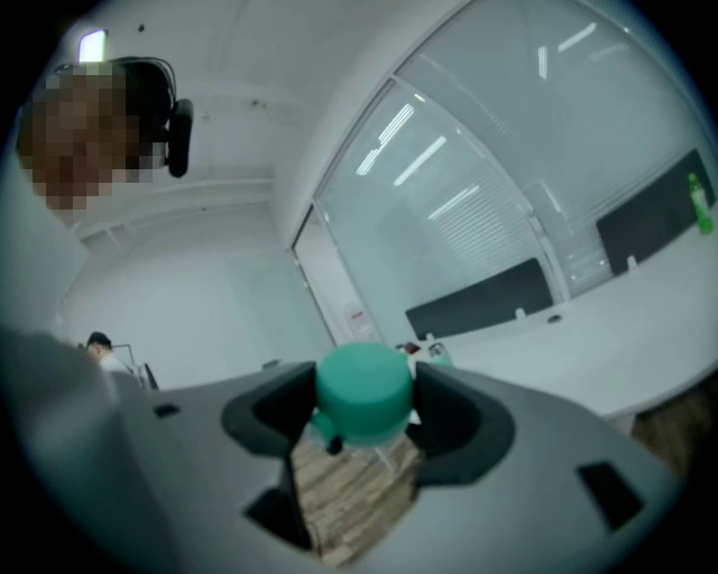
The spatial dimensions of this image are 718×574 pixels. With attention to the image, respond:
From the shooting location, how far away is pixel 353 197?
1.243 meters

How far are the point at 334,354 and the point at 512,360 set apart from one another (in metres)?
0.704

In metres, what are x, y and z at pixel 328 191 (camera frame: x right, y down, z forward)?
(-0.318, -0.854, 1.442)

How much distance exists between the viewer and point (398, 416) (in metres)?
0.072

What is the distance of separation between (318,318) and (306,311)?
7.18 inches

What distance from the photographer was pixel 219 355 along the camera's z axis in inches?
56.92

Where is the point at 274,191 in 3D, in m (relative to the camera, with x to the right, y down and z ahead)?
(-1.405, -1.464, 2.322)

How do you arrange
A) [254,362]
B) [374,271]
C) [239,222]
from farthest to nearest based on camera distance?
1. [239,222]
2. [254,362]
3. [374,271]

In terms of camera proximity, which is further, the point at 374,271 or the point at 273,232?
the point at 273,232

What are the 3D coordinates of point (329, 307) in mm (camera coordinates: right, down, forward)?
(-539, 410, 2698)

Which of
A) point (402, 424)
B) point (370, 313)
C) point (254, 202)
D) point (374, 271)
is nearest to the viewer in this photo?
point (402, 424)

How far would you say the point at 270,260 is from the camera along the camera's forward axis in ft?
6.948

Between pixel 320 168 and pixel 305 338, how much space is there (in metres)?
1.886

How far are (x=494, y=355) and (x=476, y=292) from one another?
33.7cm

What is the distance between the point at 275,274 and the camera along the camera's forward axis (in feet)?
6.826

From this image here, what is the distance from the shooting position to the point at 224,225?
81.21 inches

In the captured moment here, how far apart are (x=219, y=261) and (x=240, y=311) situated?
796mm

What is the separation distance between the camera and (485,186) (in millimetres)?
626

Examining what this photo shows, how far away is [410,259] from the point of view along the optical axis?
3.400ft

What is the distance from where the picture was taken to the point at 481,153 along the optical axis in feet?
1.890

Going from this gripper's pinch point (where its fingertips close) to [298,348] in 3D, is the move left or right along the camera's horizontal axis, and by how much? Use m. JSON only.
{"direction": "left", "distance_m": 0.755}

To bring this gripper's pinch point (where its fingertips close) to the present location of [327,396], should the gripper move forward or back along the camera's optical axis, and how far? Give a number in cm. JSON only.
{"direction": "back", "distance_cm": 3.0}

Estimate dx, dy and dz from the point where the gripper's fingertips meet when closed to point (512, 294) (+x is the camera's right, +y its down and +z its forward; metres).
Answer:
(0.707, 0.002, 0.528)

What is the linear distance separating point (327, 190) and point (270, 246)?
144.3cm

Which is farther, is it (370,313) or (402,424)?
(370,313)

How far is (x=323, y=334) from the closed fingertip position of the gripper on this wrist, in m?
2.170

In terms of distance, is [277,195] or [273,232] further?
[273,232]
